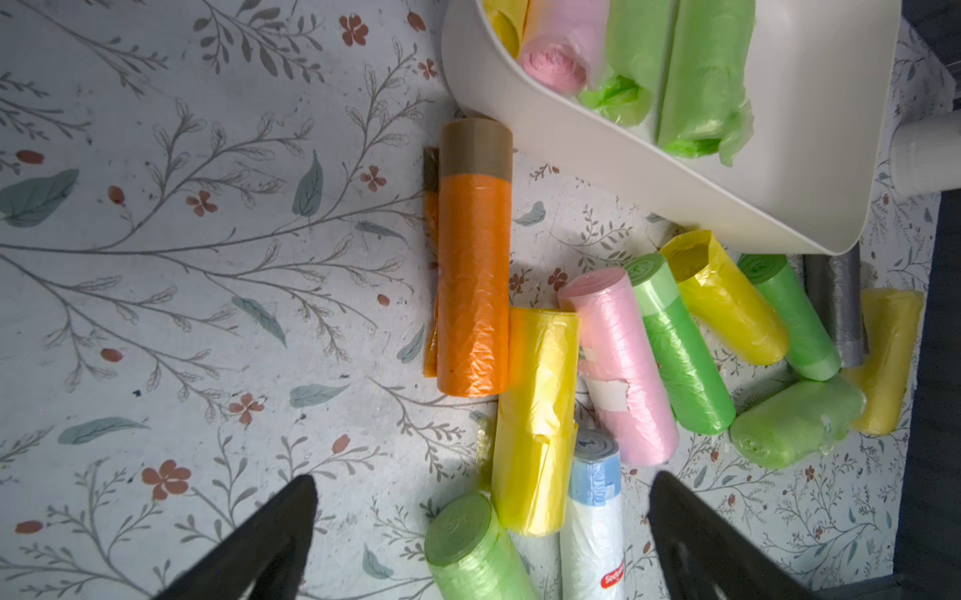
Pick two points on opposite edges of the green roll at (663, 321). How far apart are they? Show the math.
Physical size ≈ 14.9 cm
Endpoints: (635, 260), (715, 434)
Size in pixels = √((715 - 635)² + (434 - 260)²) = 192 px
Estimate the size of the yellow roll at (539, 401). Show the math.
Physical size ≈ 12.7 cm
Endpoints: (524, 534), (550, 310)
Size in pixels = √((550 - 524)² + (534 - 310)²) = 226 px
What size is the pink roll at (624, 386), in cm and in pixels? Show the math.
Physical size ≈ 13.5 cm
Endpoints: (588, 273), (649, 465)
Size in pixels = √((649 - 588)² + (465 - 273)²) = 201 px
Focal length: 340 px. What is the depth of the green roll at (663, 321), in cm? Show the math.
Depth = focal length · physical size / size in pixels = 340 · 14.9 / 192 = 26.4 cm
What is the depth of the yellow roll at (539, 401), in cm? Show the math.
Depth = focal length · physical size / size in pixels = 340 · 12.7 / 226 = 19.1 cm
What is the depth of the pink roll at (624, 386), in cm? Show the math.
Depth = focal length · physical size / size in pixels = 340 · 13.5 / 201 = 22.8 cm
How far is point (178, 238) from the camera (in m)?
0.168
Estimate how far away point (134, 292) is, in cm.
16.3
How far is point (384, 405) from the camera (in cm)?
21.0
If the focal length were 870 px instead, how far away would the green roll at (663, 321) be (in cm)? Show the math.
Depth = focal length · physical size / size in pixels = 870 · 14.9 / 192 = 67.5 cm
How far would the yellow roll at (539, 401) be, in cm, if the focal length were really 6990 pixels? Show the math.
Depth = focal length · physical size / size in pixels = 6990 · 12.7 / 226 = 392.8 cm
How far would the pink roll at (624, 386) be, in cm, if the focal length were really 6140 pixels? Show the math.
Depth = focal length · physical size / size in pixels = 6140 · 13.5 / 201 = 412.4 cm
